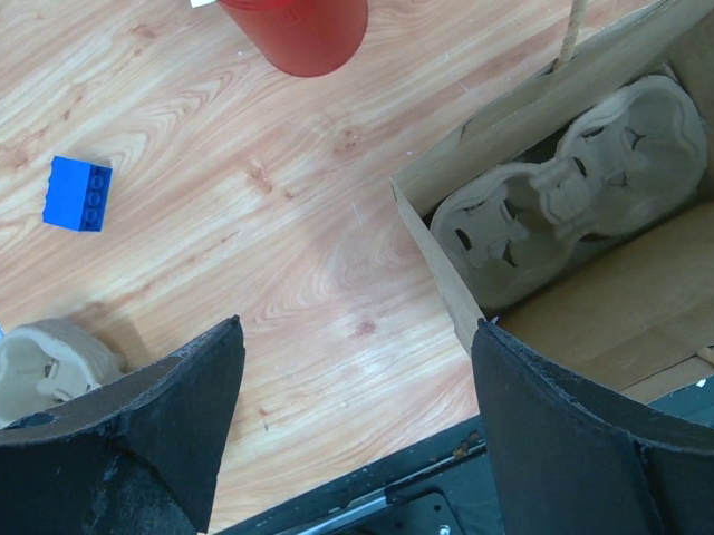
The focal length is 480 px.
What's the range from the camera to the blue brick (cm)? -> 44.2
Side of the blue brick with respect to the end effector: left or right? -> left
